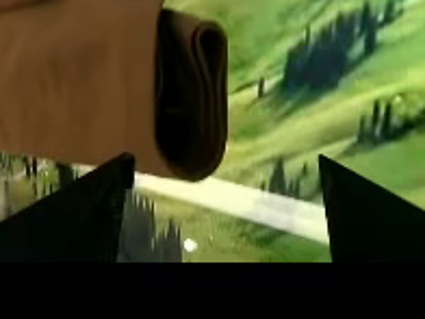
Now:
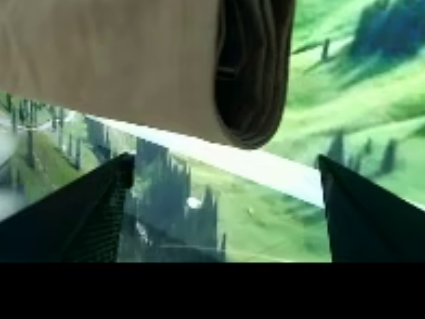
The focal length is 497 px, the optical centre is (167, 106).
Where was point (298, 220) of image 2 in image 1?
[253, 242]
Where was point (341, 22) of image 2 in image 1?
[272, 63]
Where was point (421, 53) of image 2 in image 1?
[341, 84]
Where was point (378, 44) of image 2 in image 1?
[304, 79]
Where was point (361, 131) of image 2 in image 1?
[297, 156]
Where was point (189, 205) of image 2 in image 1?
[155, 236]
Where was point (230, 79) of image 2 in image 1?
[182, 117]
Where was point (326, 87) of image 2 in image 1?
[265, 120]
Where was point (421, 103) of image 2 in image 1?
[345, 127]
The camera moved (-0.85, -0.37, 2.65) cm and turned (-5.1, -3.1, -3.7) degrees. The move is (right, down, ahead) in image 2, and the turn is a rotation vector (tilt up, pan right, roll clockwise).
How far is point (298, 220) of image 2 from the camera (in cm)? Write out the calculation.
In image 1: (253, 242)
Lens distortion: small
Without the rotation = (253, 242) rotated by (5.1, 3.1, 3.7) degrees = (271, 203)
Shift in x = 271 − 298 = -27 px
Pixels from centre = 271 − 167 = 104 px
Depth = (focal length × move right − pixels from centre × move ahead) ÷ shift = (497 × (-0.85) − 104 × 2.65) ÷ (-27) = (-422.45 − 275.6) ÷ (-27) = -698.05 ÷ (-27) = 25.9 cm
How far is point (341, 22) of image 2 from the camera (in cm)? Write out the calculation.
In image 1: (272, 63)
Lens distortion: small
Without the rotation = (272, 63) rotated by (5.1, 3.1, 3.7) degrees = (306, 25)
Shift in x = 306 − 341 = -35 px
Pixels from centre = 306 − 167 = 139 px
Depth = (focal length × move right − pixels from centre × move ahead) ÷ shift = (497 × (-0.85) − 139 × 2.65) ÷ (-35) = (-422.45 − 368.35) ÷ (-35) = -790.8 ÷ (-35) = 22.6 cm
